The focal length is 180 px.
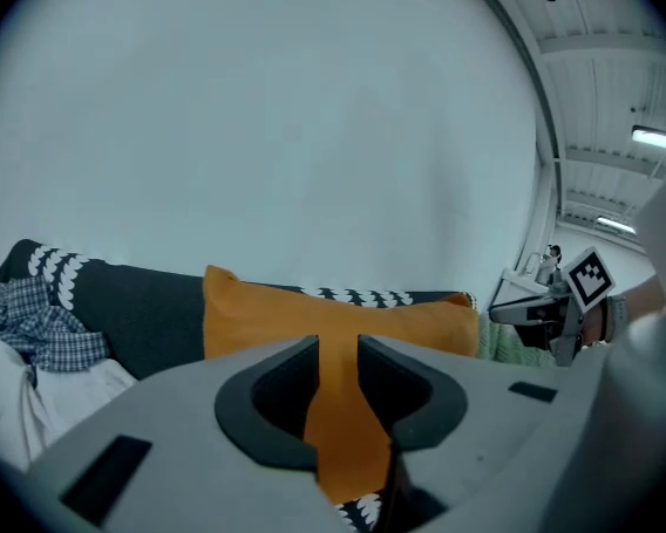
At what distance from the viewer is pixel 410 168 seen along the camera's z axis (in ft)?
1.244

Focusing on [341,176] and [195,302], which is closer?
[195,302]

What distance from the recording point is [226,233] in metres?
0.281

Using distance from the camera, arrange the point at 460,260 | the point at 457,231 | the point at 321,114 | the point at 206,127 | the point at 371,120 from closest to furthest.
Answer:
the point at 206,127 → the point at 321,114 → the point at 371,120 → the point at 457,231 → the point at 460,260

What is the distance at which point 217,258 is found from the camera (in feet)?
0.938

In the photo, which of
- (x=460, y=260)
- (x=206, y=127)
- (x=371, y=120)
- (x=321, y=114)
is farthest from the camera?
(x=460, y=260)

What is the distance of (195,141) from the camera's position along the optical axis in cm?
20.8

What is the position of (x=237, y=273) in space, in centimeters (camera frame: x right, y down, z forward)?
(-17.8, 1.5, 30.8)

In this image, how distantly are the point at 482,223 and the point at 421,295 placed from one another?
0.467m

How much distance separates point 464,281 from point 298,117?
33.05 inches

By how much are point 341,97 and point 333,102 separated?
2.3cm

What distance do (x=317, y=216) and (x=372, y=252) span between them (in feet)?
0.531

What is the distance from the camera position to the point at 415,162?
1.241 ft

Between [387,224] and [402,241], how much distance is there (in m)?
0.074

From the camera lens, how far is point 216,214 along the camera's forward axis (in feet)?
0.867

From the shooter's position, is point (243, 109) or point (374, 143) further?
point (374, 143)

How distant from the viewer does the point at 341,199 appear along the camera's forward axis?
13.51 inches

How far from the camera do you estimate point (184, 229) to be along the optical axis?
24.8cm

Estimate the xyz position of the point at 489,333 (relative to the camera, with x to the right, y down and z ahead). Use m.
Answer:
(0.577, 0.261, 0.511)

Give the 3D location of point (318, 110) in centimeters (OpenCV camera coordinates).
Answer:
(-3.0, -29.3, 26.2)

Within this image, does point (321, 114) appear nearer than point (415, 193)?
Yes

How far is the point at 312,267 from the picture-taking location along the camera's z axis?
36.6 centimetres

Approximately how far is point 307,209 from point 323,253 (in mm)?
97
